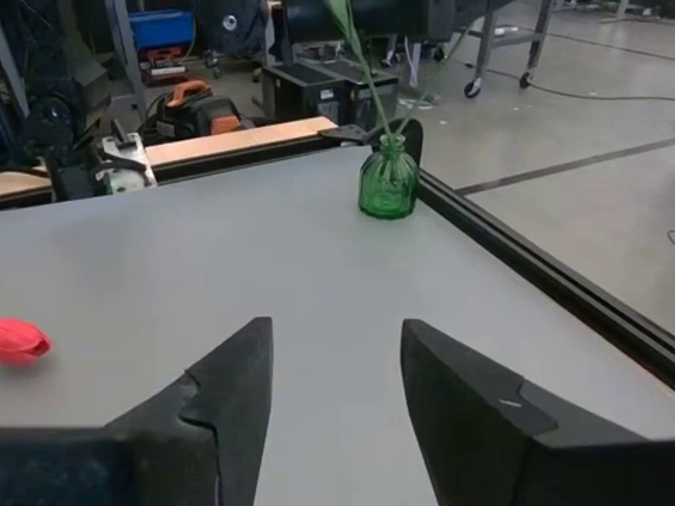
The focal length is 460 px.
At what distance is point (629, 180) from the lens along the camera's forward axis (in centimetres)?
249.6

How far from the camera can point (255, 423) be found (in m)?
0.079

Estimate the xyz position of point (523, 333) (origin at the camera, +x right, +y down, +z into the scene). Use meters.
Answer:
(0.146, 0.064, 0.372)

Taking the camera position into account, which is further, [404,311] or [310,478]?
[404,311]

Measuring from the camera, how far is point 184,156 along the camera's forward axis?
60.5 cm

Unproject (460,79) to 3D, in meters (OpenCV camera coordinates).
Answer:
(1.041, -1.488, 3.992)

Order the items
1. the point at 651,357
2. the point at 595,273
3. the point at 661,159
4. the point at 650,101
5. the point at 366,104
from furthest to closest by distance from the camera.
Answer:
1. the point at 650,101
2. the point at 661,159
3. the point at 366,104
4. the point at 595,273
5. the point at 651,357

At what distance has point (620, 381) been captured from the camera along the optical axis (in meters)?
0.337

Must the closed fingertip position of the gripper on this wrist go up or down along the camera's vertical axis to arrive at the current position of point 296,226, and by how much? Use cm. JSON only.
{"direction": "up", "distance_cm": 4.6}

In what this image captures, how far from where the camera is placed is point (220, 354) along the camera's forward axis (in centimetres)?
8.0

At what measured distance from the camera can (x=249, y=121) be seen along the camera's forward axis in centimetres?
192.1

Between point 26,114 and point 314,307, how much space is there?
37.3 cm

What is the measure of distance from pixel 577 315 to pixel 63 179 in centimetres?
51.2

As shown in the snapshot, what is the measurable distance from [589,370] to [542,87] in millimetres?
4036

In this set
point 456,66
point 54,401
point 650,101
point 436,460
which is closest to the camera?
point 436,460

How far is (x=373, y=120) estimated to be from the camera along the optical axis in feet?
7.426

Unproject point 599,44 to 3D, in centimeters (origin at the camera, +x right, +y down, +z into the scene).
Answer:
(269.0, -215.7, 491.7)

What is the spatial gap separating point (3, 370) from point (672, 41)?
20.762 ft

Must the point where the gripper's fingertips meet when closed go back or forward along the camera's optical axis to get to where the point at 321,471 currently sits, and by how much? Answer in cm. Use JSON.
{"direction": "forward", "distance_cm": 16.0}

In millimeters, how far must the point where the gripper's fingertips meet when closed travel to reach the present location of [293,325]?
262

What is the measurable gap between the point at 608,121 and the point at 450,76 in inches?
53.65

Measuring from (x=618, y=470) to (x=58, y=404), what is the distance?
1.115 ft

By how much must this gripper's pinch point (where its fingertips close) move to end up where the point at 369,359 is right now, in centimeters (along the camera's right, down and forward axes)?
(2.2, 6.0, 23.2)

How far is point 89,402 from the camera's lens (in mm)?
296

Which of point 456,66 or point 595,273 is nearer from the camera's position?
point 595,273

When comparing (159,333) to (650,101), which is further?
(650,101)

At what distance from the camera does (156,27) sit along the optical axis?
11.264 feet
